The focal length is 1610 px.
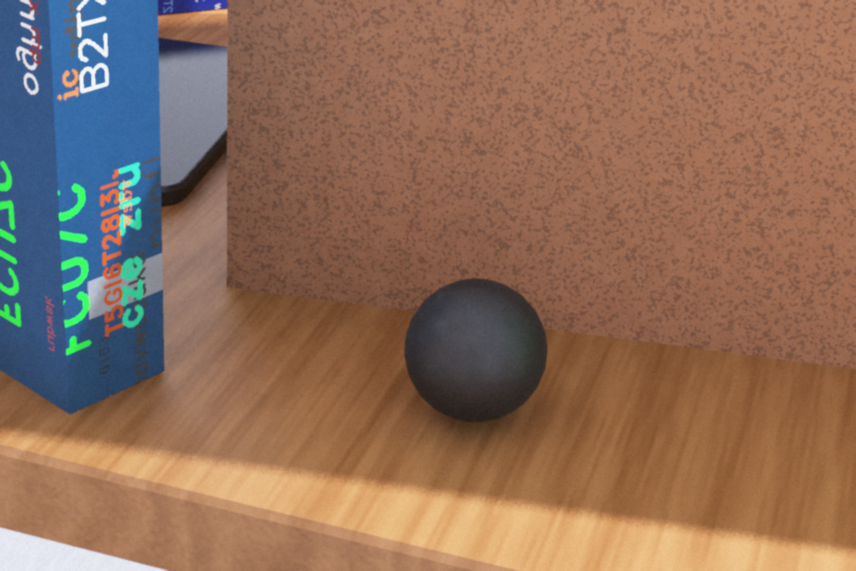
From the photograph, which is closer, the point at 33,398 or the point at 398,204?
the point at 33,398

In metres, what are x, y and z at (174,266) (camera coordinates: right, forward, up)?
(-0.089, 0.563, 0.007)

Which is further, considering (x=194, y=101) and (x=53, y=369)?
(x=194, y=101)

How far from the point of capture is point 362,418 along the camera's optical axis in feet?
1.589

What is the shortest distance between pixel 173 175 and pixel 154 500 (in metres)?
0.191

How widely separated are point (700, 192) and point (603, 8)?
0.067m

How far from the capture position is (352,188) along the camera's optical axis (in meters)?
0.528

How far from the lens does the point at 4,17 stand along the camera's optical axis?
43.2 centimetres

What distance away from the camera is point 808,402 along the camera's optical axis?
0.508 m

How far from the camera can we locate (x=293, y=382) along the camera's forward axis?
19.70 inches

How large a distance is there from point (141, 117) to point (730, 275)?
0.196 m

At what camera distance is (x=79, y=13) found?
16.74 inches

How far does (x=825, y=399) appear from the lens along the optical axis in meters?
0.511

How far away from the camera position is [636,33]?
489mm

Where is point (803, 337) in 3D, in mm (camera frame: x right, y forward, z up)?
(123, 527, -17)

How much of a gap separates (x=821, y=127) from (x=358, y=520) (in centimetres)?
18.7

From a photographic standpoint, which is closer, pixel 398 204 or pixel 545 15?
pixel 545 15
